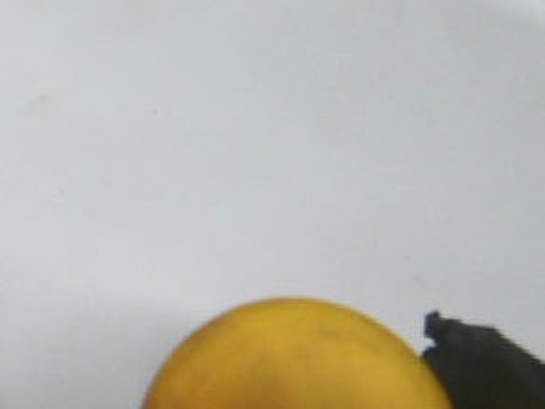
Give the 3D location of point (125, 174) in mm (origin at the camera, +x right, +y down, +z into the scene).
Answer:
(-31, -6, 190)

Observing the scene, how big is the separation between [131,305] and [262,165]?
0.135 ft

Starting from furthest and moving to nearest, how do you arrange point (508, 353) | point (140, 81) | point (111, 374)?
point (140, 81), point (111, 374), point (508, 353)

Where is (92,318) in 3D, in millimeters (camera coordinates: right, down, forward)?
(-36, 23, 179)

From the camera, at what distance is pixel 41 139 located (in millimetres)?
189

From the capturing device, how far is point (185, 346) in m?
0.112

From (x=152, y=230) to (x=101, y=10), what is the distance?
52 mm

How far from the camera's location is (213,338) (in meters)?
0.109

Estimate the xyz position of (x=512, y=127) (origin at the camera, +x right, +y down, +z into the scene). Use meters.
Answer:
(0.052, -0.017, 0.209)

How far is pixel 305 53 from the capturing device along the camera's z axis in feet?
0.676

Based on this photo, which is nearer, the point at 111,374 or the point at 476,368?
the point at 476,368

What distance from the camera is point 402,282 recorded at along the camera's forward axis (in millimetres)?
193

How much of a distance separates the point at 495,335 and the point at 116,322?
89mm

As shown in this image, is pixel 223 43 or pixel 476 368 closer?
pixel 476 368

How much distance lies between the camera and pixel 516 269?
0.651 ft

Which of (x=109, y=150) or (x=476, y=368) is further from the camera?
(x=109, y=150)

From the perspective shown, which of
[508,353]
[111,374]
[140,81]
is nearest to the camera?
[508,353]

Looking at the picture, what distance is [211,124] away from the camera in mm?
197

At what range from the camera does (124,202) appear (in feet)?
0.616

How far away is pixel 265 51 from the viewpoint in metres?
0.205

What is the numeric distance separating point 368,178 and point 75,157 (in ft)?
0.205

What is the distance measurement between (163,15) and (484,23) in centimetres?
7.3

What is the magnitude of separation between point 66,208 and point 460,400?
100mm
